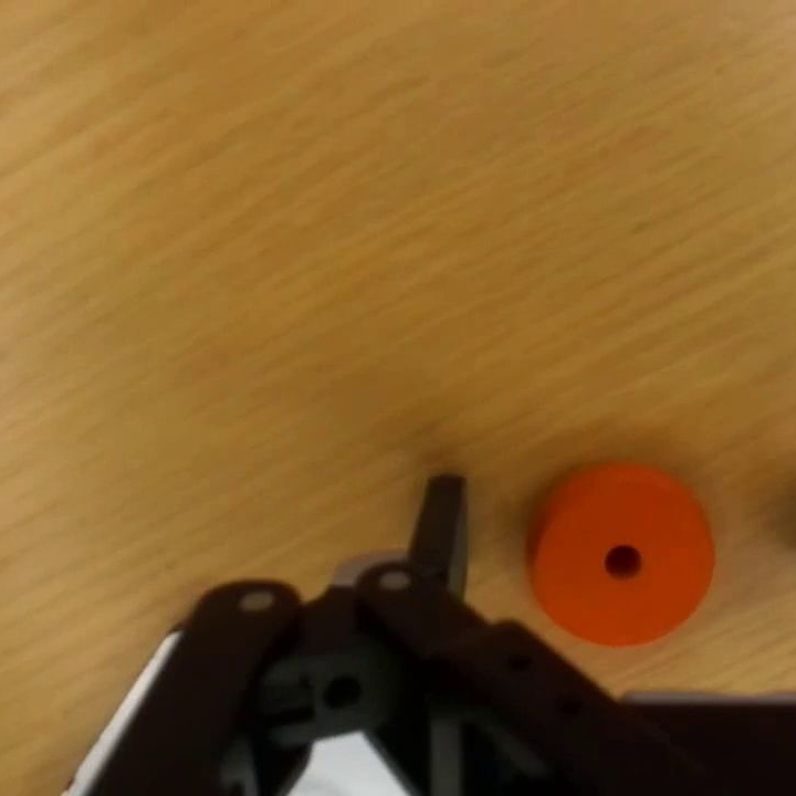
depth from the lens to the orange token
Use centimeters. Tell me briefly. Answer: The depth is 15.5cm.
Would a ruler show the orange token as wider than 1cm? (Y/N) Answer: Y
